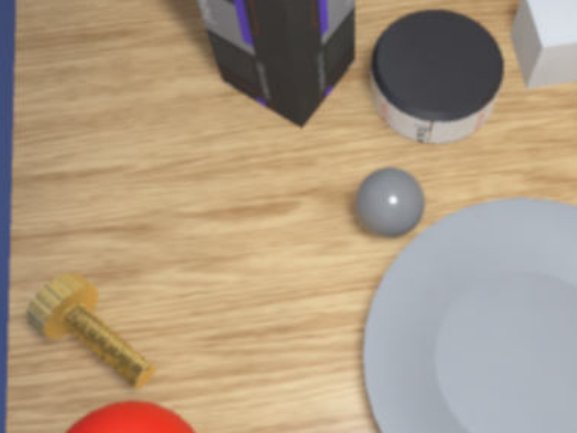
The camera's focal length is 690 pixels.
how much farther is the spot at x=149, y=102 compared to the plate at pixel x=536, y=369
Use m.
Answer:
0.101
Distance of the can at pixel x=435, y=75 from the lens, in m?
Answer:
0.435
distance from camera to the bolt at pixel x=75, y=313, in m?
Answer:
0.403
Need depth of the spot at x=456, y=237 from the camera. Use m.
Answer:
0.410
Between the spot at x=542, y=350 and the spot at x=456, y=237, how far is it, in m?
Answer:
0.084
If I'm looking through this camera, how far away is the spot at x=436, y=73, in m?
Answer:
0.435
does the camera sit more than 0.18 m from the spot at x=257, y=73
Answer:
Yes
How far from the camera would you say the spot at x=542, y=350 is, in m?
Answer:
0.389
